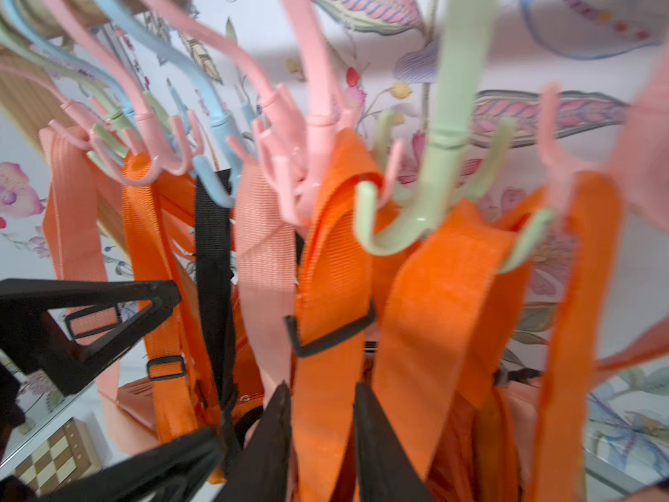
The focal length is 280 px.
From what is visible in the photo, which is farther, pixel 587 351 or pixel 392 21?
pixel 392 21

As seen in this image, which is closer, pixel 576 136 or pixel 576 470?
pixel 576 470

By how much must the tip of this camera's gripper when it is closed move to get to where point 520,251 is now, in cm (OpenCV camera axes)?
(6.6, -4.7, 0.1)

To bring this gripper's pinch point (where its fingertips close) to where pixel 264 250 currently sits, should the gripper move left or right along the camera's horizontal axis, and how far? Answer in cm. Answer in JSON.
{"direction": "left", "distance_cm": 3.9}

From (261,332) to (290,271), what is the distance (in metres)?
0.057

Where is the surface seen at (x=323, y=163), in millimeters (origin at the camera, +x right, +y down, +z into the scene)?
(-5, -35, 119)

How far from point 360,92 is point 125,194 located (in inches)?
10.28

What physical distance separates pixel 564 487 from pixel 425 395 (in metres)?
0.070

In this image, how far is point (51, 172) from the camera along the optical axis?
0.235m

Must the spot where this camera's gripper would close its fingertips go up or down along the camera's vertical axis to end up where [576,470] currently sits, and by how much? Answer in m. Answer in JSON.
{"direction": "down", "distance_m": 0.042}

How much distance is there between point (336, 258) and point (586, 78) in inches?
9.86

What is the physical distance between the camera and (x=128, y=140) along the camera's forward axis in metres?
0.189

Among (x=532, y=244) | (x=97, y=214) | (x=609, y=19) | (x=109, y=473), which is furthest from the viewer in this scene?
(x=97, y=214)

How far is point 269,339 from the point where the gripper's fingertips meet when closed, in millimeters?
115

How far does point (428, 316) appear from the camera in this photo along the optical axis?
0.117 meters

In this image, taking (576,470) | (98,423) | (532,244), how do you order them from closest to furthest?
1. (532,244)
2. (576,470)
3. (98,423)

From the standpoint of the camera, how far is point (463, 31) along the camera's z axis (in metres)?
0.082

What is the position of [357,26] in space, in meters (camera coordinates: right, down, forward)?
(0.023, -0.216, 0.284)

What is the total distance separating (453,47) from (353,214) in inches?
2.29

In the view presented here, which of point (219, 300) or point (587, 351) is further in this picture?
point (219, 300)

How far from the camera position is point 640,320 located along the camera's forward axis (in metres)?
0.303

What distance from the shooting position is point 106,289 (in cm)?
13.8

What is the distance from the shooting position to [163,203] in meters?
0.205

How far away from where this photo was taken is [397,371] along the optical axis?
14.1cm

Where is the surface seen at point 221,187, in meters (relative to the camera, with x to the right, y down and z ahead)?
(-0.066, -0.035, 0.159)

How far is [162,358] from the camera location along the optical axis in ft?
0.812

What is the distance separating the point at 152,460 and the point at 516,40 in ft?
1.067
